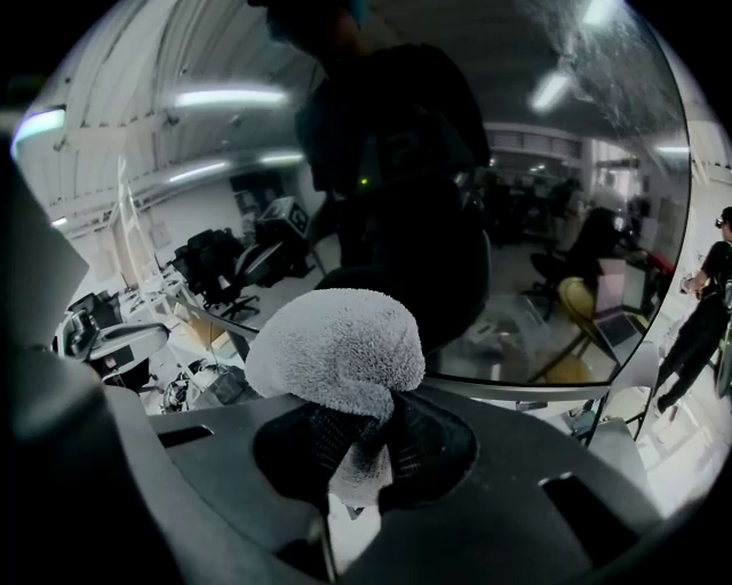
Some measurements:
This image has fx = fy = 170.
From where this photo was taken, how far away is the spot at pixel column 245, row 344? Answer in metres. It's 0.578 m away.
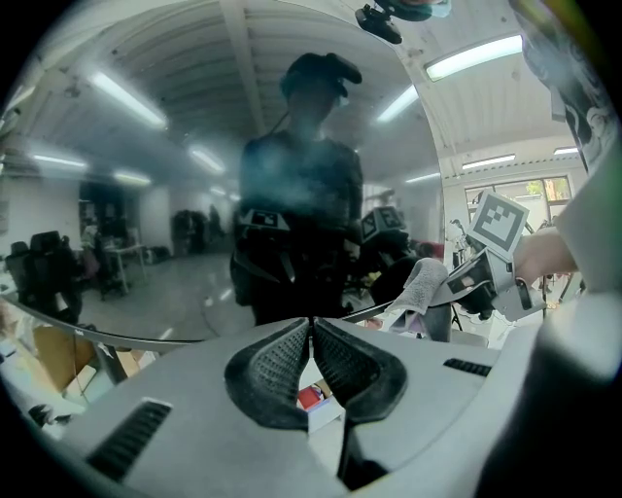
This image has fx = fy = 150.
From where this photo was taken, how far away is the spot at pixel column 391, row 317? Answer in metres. It's 0.843 m away.
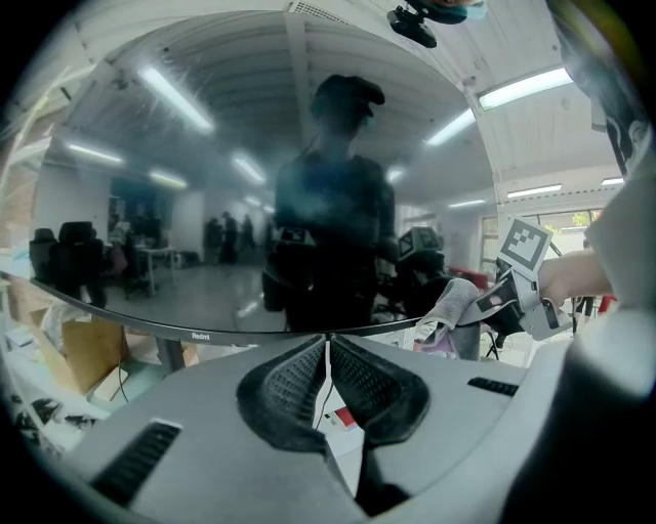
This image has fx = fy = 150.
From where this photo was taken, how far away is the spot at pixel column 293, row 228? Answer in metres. It's 0.148 m away.
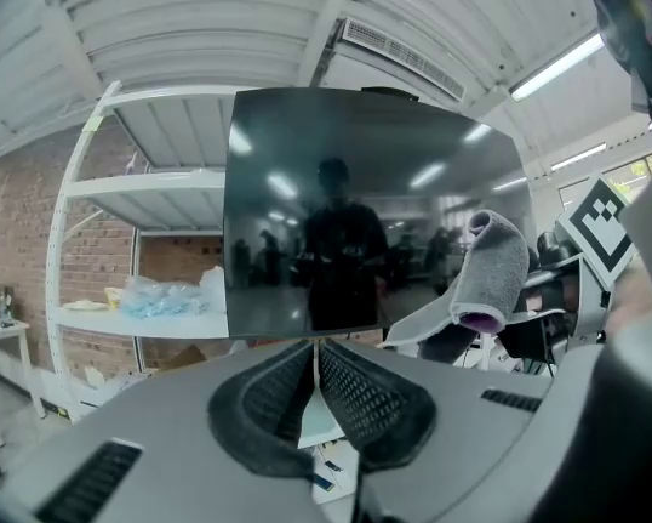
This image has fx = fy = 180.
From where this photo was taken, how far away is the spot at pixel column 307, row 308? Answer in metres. It's 0.442 m away.
